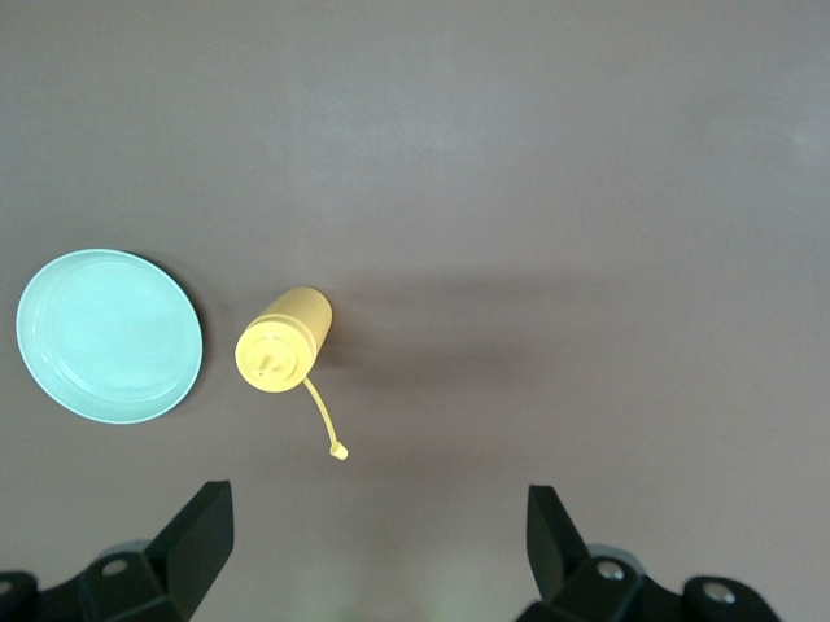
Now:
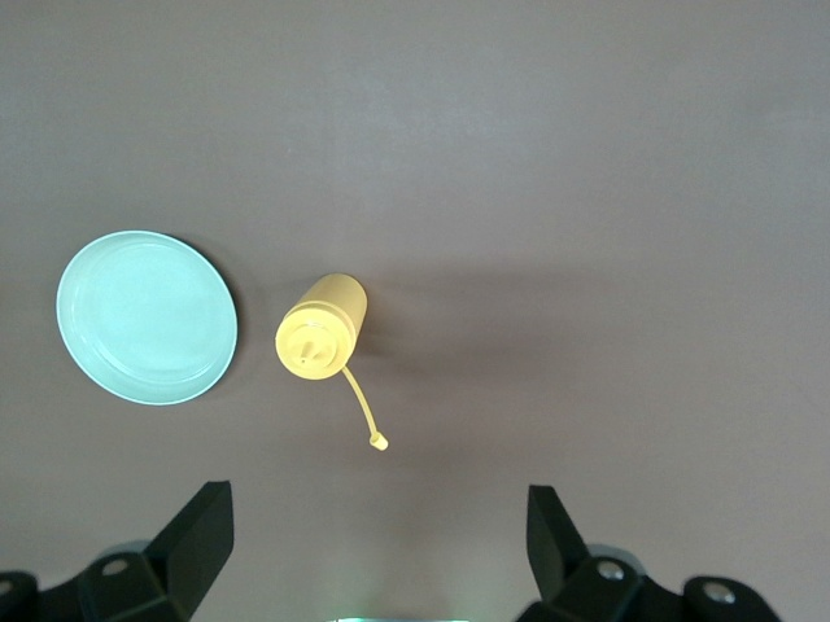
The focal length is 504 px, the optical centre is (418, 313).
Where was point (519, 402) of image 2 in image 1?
[486, 408]
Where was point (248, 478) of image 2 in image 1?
hidden
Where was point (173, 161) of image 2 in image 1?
[133, 179]
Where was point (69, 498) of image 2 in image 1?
[33, 523]
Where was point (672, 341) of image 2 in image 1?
[632, 343]
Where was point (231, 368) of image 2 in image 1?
[197, 384]
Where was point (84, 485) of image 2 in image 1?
[49, 509]
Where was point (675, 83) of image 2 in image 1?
[622, 94]
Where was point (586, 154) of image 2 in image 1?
[541, 164]
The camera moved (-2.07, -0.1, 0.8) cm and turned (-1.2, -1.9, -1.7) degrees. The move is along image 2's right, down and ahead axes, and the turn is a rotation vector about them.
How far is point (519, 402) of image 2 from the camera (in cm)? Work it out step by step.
Same point in image 1: (486, 408)
Lens distortion: small
Without the rotation = (486, 408) rotated by (1.2, 1.9, 1.7) degrees = (500, 400)
Shift in x = 500 − 519 = -19 px
Pixels from centre = 500 − 418 = 82 px
Depth = (focal length × move right − pixels from centre × move ahead) / shift = (504 × (-2.07) − 82 × 0.8) / (-19) = (-1043.28 − 65.6) / (-19) = -1108.88 / (-19) = 58.4 cm
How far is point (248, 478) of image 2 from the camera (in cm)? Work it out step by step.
Same point in image 1: hidden, so can't triangulate
Depth by eye ≈ 62.3 cm
